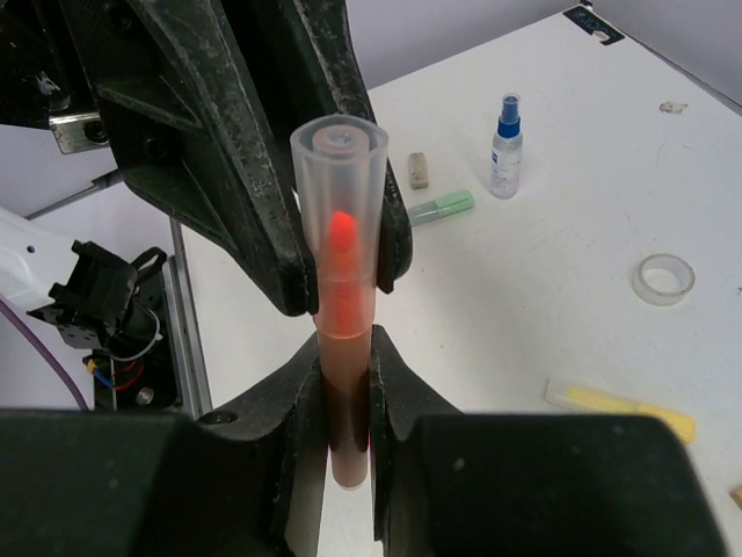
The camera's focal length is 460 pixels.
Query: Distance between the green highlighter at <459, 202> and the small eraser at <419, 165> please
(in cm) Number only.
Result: 8.3
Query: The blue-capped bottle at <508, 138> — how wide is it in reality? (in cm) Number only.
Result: 3.2
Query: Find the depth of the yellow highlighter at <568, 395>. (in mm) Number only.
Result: 408
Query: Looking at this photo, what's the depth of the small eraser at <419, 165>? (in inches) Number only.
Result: 22.9
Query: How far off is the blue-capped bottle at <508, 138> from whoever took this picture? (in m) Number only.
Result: 0.474
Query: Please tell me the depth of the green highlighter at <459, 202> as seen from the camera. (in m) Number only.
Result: 0.538
